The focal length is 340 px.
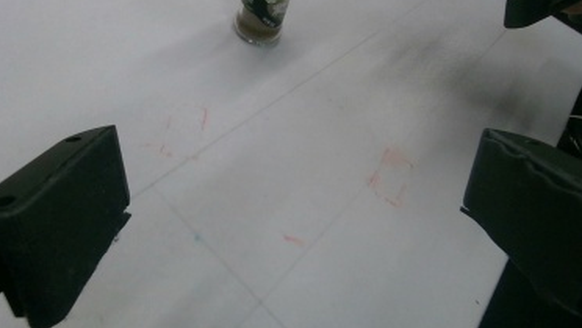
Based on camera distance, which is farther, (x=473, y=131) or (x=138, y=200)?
(x=473, y=131)

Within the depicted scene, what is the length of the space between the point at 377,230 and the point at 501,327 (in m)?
0.096

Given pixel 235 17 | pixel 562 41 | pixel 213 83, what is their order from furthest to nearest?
pixel 562 41
pixel 235 17
pixel 213 83

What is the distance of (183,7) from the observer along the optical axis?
0.285 metres

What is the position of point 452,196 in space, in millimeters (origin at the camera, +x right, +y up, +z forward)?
(124, -25, 265)

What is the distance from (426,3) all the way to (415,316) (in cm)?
35.3

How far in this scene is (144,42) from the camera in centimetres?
25.2

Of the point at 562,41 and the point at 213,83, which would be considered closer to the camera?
the point at 213,83

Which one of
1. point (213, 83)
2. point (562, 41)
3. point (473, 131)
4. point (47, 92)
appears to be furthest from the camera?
point (562, 41)

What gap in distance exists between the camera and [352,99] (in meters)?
0.287

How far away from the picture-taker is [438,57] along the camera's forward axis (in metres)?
0.357

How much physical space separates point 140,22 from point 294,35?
0.130 m

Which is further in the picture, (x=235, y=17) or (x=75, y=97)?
(x=235, y=17)

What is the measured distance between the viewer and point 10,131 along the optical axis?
18.8 cm

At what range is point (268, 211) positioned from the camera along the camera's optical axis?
211 mm

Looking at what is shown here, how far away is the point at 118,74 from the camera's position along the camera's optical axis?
0.231 m

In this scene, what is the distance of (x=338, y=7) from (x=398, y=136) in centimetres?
16.0

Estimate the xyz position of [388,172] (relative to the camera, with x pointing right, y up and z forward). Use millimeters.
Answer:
(73, -7, 258)

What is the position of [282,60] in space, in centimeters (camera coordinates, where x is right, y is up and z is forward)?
(-0.8, 8.7, 28.6)

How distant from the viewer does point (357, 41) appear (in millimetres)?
330

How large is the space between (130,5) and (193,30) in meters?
0.053

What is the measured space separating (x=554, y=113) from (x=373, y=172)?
251 mm

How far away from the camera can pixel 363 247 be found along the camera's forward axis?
0.219 m
